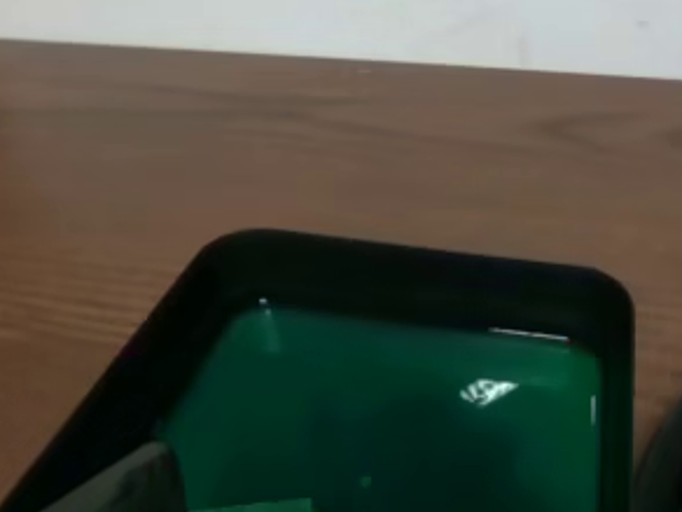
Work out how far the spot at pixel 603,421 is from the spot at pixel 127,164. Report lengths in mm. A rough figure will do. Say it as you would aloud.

three hundred forty-two millimetres

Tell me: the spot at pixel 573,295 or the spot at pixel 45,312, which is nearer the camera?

the spot at pixel 573,295

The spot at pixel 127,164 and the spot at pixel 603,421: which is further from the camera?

the spot at pixel 127,164

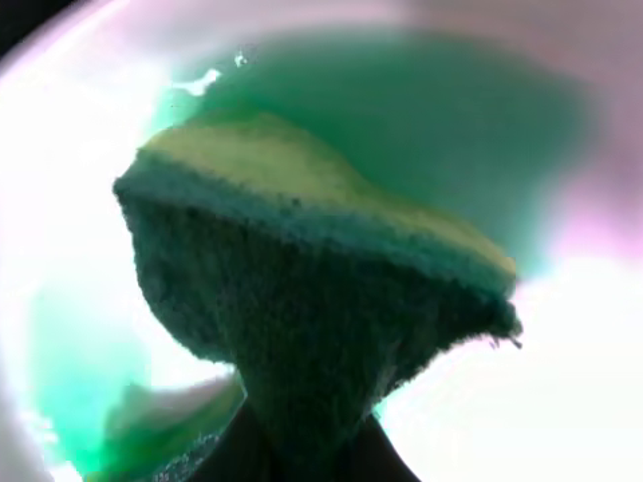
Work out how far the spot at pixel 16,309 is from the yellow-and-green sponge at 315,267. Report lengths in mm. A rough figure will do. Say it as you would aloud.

seventy-seven millimetres

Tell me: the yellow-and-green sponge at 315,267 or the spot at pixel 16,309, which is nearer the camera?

the yellow-and-green sponge at 315,267

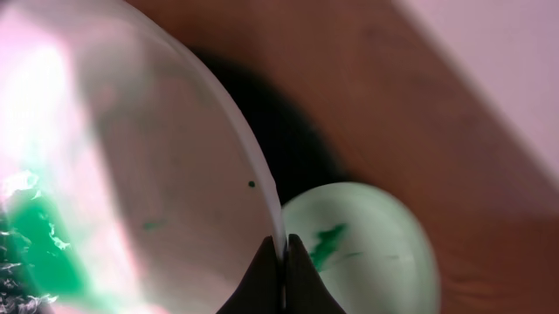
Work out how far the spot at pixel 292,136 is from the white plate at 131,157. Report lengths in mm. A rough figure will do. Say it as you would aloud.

one hundred sixty-nine millimetres

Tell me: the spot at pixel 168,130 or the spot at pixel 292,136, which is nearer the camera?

the spot at pixel 168,130

